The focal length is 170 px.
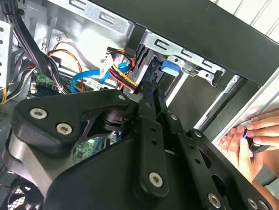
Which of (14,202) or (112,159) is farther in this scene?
(14,202)

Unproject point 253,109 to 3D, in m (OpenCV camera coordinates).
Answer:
(0.266, 0.012, 0.397)

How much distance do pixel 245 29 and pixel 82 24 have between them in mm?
239

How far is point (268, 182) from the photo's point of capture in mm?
2093

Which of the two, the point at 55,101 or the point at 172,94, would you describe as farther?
the point at 172,94

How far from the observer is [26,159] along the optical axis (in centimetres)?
6.7

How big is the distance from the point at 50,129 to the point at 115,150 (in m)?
0.028

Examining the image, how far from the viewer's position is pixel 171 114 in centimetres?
13.1

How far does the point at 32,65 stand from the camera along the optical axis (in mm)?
275

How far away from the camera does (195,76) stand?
10.34 inches

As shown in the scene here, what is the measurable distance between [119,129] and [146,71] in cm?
8.3

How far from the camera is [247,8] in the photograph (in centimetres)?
28.2

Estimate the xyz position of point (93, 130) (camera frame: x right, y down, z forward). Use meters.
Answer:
(-0.027, 0.016, 0.104)

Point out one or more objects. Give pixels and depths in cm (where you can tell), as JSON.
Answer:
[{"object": "case", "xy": [209, 35], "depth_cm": 13.5}, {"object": "plug", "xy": [107, 64], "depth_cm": 17.0}, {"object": "blue cable", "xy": [83, 74]}, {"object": "coloured wires", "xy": [124, 73]}]

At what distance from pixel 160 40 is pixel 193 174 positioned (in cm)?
10.4

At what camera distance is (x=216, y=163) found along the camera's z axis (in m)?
0.100

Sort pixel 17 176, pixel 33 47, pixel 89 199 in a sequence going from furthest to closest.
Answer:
pixel 17 176
pixel 33 47
pixel 89 199

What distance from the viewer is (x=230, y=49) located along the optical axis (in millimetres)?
142
